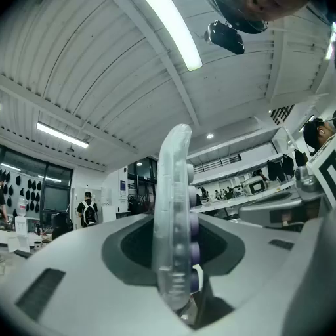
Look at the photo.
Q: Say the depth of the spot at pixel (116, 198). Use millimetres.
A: 3800mm
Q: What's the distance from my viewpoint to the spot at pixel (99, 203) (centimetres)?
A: 285.2cm
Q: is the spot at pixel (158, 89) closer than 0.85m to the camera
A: no
